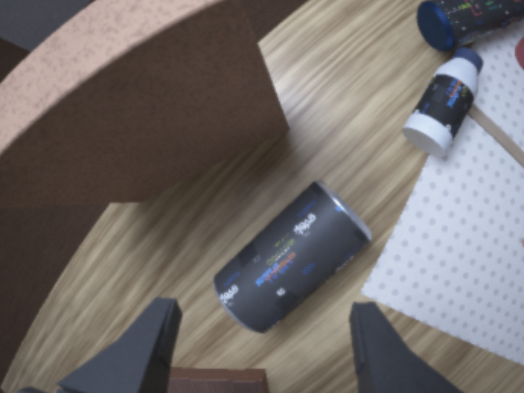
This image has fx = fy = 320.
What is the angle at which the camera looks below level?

roughly 81°

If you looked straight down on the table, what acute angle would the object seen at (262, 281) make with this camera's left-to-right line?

roughly 43°

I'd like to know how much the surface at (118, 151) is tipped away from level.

roughly 90°

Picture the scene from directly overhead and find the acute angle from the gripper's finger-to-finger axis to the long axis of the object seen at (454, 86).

roughly 57°

